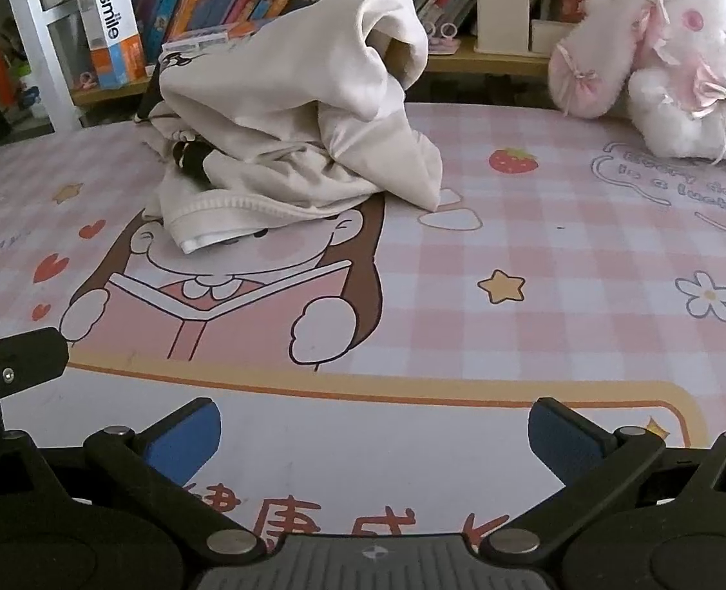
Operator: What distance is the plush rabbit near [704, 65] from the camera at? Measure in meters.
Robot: 0.27
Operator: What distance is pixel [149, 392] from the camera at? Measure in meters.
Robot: 0.21
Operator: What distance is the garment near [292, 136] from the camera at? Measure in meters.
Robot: 0.27
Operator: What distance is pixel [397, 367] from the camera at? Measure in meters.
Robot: 0.21
